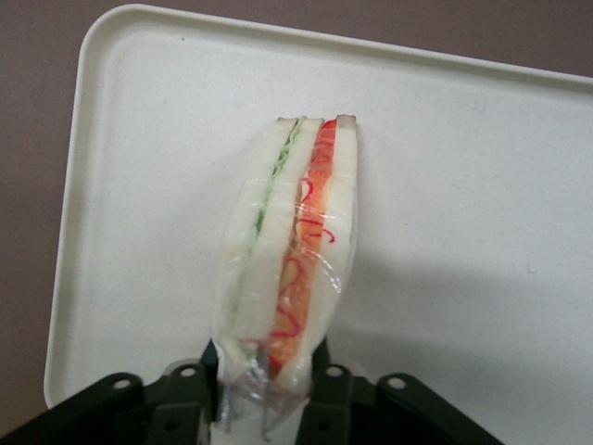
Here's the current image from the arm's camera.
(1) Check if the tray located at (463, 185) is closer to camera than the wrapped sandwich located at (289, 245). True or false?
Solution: false
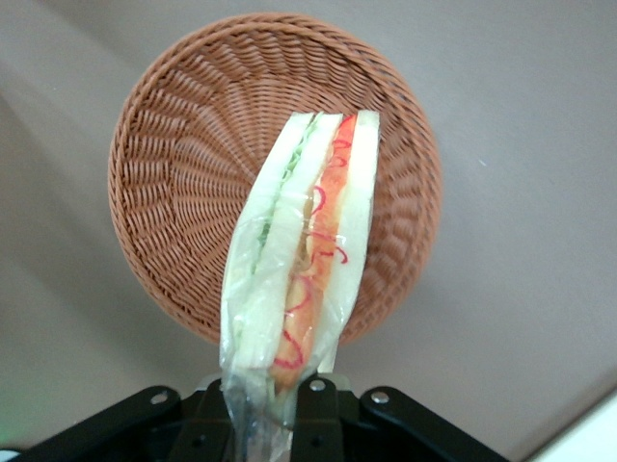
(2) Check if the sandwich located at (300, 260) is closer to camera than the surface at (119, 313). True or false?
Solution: true
